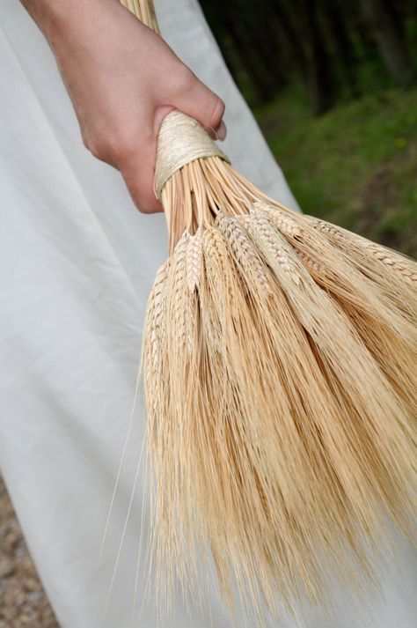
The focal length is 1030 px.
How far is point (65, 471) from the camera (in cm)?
80.3
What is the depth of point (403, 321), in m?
0.630
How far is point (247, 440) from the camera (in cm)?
62.2
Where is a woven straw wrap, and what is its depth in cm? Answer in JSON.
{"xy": [180, 146], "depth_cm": 68.7}
